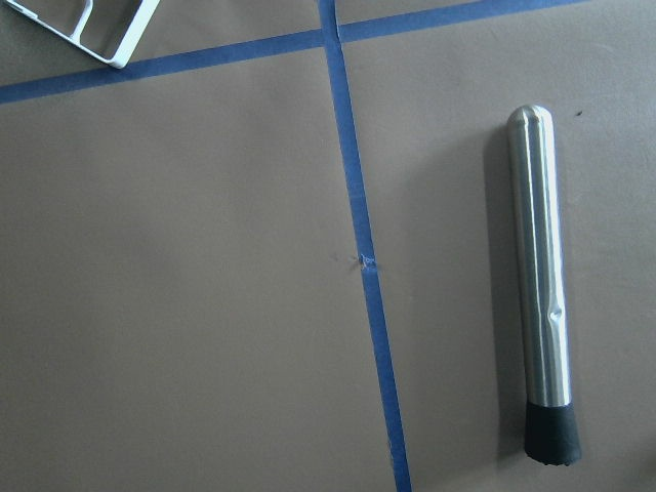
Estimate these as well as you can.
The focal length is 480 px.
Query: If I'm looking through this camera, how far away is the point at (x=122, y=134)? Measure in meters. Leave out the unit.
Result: 0.279
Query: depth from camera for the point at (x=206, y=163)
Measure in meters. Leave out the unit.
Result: 0.282
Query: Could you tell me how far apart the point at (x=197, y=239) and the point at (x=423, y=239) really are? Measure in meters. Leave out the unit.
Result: 0.136
